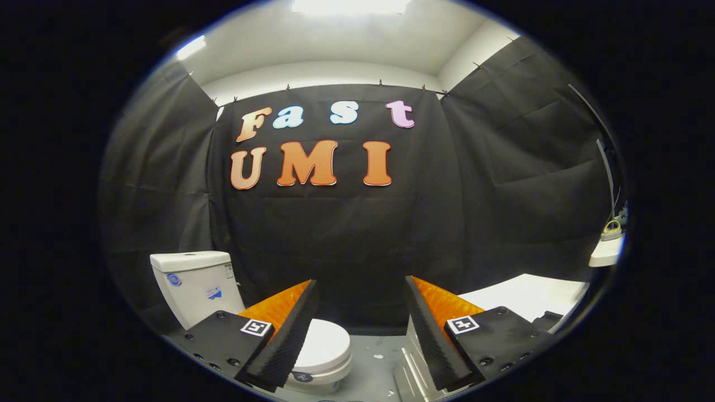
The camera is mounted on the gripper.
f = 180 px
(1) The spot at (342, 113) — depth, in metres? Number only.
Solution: 1.243
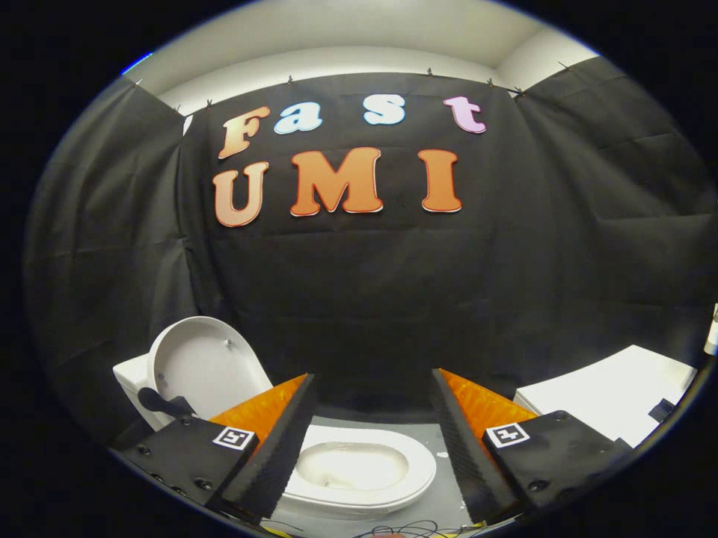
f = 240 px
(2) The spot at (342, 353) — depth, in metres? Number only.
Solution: 1.194
